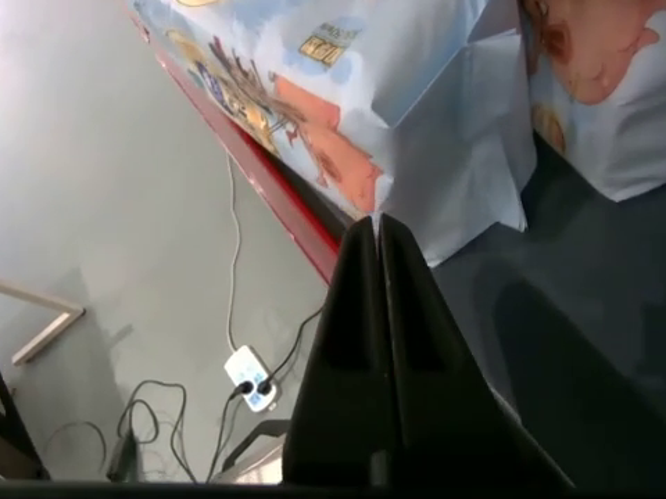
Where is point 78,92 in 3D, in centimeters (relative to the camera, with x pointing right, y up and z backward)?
(-118.3, 73.4, -211.4)

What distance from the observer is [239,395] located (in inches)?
48.72

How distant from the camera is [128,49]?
2.046m

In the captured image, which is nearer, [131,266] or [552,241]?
[552,241]

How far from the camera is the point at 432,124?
12.6 cm

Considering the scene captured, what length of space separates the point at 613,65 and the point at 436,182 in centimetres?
6.6

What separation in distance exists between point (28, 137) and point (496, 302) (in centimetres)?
260.4

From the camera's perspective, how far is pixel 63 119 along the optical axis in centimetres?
210.2

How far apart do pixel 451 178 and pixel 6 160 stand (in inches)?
106.23

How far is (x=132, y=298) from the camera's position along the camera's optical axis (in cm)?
155.8

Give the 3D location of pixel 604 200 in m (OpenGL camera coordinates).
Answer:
(0.111, 0.020, -0.182)

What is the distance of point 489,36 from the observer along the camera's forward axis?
118 millimetres

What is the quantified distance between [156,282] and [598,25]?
1559 millimetres

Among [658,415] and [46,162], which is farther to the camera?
[46,162]

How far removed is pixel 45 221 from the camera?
75.75 inches

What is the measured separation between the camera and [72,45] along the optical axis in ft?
7.444

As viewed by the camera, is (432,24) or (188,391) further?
(188,391)

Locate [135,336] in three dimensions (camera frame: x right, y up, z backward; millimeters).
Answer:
(-648, -286, -1494)

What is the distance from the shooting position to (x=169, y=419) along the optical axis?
1.318 meters

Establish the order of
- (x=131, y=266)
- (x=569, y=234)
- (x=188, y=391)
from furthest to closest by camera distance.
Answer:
(x=131, y=266) → (x=188, y=391) → (x=569, y=234)

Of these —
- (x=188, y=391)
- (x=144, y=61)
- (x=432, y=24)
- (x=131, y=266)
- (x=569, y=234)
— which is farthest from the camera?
(x=144, y=61)

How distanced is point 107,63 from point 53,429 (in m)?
1.562
